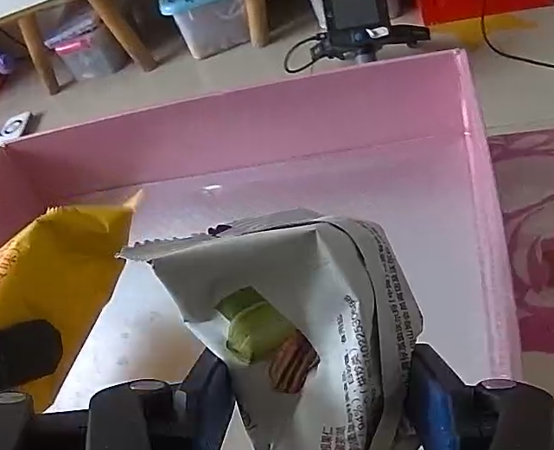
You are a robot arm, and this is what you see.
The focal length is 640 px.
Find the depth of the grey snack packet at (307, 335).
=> Close to 12.2 centimetres.
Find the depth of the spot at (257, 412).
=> Close to 12.4 centimetres.
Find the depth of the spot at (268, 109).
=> Close to 29.5 centimetres.
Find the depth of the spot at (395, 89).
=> Close to 27.9 centimetres.
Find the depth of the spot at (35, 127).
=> Close to 115.6 centimetres.
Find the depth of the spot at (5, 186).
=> Close to 32.9 centimetres.
